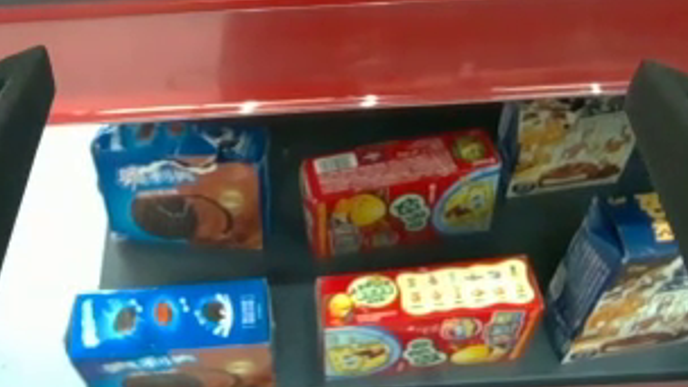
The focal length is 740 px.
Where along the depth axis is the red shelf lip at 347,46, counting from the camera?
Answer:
224 millimeters
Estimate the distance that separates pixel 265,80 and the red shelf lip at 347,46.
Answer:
27 millimeters
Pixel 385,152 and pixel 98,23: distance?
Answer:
356 millimeters
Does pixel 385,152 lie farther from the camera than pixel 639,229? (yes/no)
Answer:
yes
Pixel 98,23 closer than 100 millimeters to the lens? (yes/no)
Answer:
no
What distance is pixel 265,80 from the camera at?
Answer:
227 millimeters
